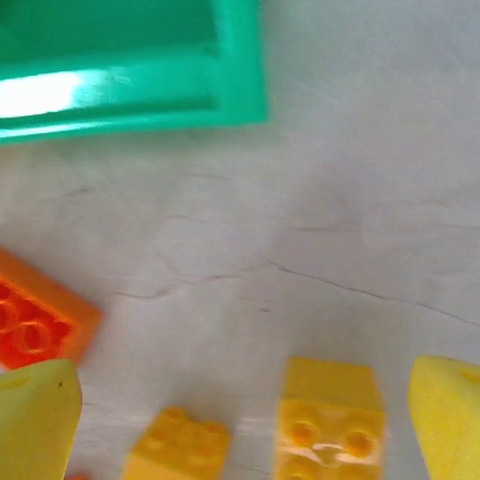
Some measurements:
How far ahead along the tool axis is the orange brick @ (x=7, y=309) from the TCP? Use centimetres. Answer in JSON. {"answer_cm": 6.7}
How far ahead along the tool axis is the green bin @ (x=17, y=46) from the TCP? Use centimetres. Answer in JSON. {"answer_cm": 12.4}
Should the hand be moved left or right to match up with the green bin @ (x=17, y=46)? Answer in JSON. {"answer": "left"}
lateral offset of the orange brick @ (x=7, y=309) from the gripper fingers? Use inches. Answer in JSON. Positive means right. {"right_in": -3.6}
